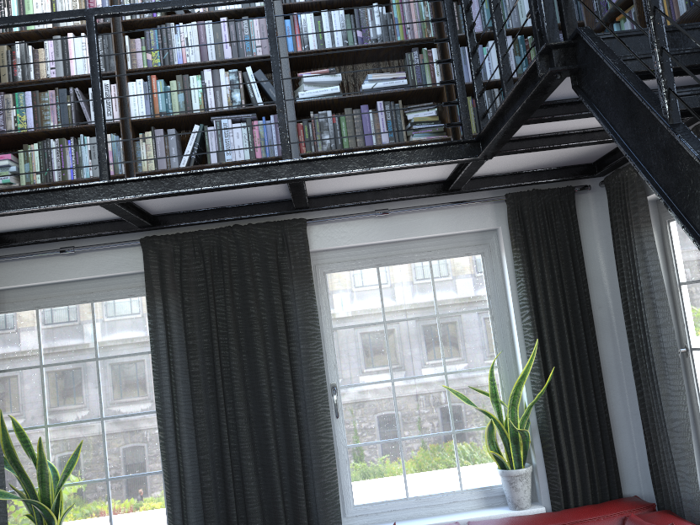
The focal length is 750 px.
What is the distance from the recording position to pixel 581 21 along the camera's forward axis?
13.8 ft

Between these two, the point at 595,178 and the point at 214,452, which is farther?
the point at 595,178

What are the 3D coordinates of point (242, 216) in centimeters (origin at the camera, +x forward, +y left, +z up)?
(426, 61, 26)

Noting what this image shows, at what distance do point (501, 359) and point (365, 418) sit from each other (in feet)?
2.87

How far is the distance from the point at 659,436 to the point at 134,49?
350 cm

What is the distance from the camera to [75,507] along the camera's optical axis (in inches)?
169

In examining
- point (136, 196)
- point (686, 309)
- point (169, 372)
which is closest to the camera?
point (136, 196)

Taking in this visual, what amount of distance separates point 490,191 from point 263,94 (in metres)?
1.46

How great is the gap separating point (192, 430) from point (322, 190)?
1501 mm

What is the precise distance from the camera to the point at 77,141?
4.16 m

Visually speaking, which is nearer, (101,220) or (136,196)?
(136,196)

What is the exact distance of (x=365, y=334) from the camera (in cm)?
444

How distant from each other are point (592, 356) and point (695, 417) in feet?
1.97

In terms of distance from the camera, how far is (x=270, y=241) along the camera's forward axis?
422cm

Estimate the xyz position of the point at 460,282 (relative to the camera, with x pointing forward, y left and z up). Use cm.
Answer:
(448, -66, -12)

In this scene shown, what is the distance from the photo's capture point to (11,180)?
13.4ft

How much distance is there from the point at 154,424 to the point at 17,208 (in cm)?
157

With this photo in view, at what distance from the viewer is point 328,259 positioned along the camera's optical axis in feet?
14.6

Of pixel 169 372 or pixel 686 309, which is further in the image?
pixel 169 372

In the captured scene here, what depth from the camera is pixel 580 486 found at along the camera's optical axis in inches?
164

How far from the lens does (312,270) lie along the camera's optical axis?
4271mm

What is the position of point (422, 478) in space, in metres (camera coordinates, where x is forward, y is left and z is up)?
(4.37, -0.42, -1.25)

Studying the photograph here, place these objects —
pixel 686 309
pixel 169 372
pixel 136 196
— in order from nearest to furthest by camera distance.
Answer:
pixel 136 196, pixel 686 309, pixel 169 372
